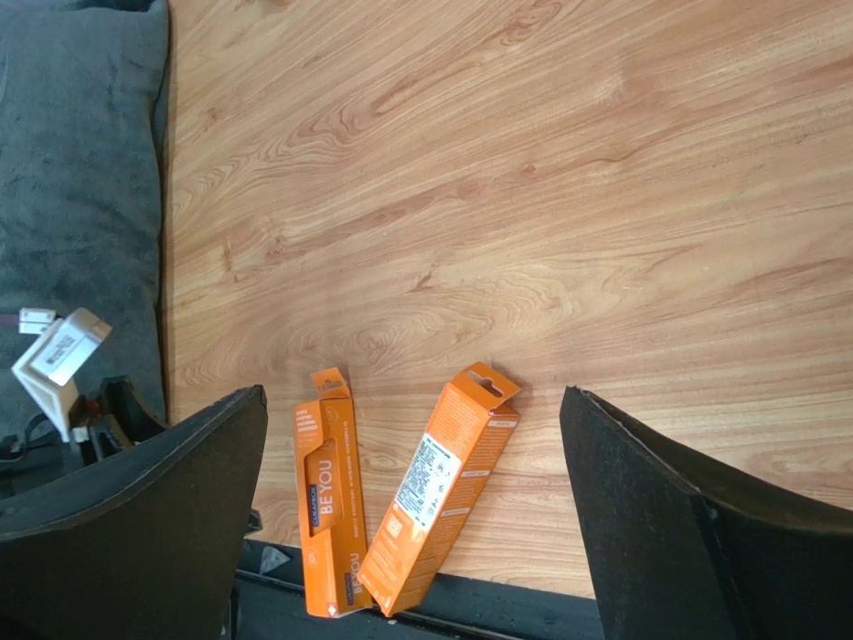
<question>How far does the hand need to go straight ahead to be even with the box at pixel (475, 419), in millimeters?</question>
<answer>about 100 millimeters</answer>
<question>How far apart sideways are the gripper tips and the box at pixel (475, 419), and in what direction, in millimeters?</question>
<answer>right: 38 millimeters</answer>
